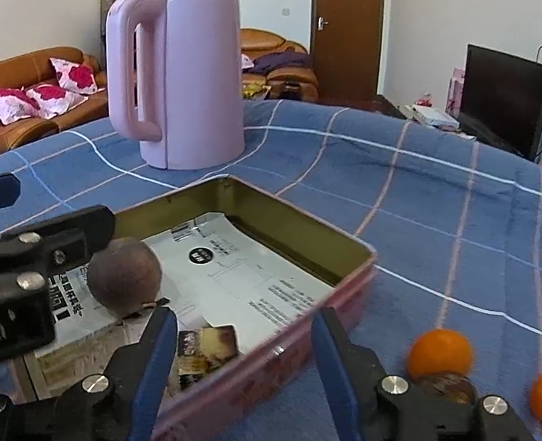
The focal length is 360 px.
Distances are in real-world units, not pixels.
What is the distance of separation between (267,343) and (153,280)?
0.091 meters

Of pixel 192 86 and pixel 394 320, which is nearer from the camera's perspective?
pixel 394 320

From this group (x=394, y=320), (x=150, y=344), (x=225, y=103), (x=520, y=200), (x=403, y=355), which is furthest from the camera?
(x=225, y=103)

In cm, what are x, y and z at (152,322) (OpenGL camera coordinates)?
(-3.7, -3.2, -10.4)

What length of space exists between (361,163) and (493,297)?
0.214 metres

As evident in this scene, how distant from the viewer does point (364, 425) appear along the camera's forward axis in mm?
67

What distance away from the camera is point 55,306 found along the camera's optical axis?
20.3cm

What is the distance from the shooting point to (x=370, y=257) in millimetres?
205

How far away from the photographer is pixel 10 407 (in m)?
0.057

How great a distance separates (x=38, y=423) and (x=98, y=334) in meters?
0.148

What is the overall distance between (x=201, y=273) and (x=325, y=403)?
0.422 feet

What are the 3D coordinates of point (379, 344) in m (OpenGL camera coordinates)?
(0.068, -0.075, -0.202)

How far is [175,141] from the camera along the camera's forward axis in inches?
15.42

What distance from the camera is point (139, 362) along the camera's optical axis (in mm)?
83

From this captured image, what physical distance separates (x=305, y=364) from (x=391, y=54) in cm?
431.4

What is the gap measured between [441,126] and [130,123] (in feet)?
6.341

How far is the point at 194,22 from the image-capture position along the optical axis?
32.5 centimetres

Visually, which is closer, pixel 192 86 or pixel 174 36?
pixel 174 36

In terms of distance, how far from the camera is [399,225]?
319 mm

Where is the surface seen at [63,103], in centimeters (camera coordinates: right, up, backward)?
(-145.1, 84.1, -209.4)

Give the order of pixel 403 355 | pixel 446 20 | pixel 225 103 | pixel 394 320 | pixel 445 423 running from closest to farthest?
pixel 445 423, pixel 403 355, pixel 394 320, pixel 225 103, pixel 446 20

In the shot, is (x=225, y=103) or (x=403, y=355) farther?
(x=225, y=103)

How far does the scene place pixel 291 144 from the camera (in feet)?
1.458
